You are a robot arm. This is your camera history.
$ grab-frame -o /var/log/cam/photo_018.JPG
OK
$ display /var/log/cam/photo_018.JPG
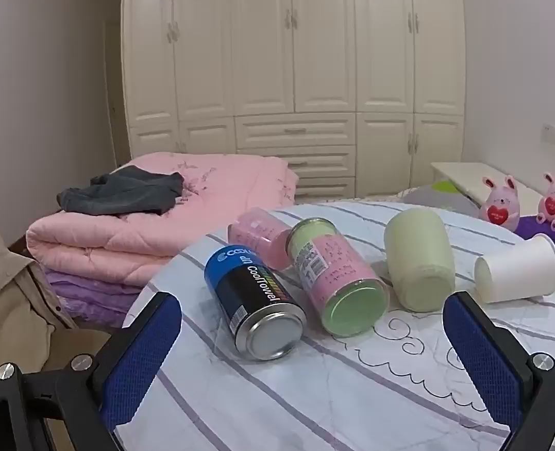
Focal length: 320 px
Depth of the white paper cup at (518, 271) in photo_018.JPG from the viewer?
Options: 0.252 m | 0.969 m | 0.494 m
0.252 m
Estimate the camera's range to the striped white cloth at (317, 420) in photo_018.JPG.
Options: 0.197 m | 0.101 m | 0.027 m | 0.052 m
0.197 m
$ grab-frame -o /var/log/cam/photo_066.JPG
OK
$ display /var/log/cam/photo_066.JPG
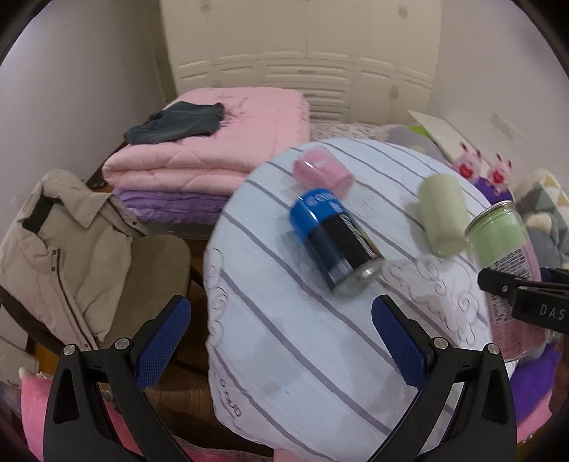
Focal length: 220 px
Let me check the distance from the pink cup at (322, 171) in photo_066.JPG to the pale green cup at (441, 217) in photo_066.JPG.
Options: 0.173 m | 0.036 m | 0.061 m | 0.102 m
0.173 m
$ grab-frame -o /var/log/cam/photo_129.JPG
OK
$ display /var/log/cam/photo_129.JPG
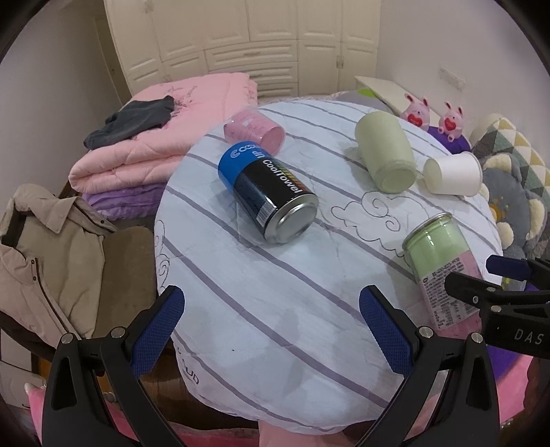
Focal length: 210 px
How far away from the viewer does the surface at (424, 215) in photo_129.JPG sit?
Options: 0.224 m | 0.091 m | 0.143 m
0.224 m
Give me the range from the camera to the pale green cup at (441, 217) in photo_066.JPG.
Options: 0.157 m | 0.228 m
0.228 m
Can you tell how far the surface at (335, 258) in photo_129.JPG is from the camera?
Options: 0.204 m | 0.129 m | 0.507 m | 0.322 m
0.204 m
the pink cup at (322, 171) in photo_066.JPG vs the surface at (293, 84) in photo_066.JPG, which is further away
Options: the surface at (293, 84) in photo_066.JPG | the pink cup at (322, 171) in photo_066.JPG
the surface at (293, 84) in photo_066.JPG
